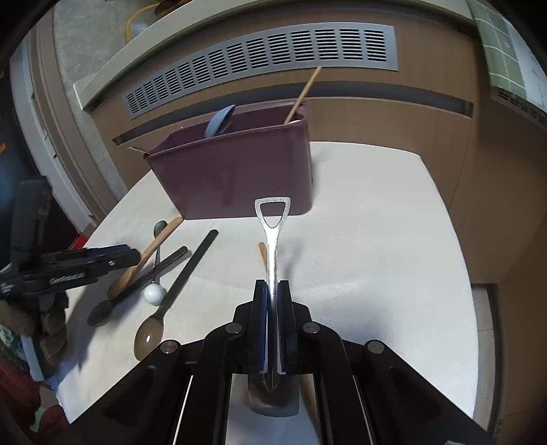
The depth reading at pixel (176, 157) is 19 centimeters.
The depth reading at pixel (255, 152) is 18 centimeters.
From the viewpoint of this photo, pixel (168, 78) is 30 centimeters away.
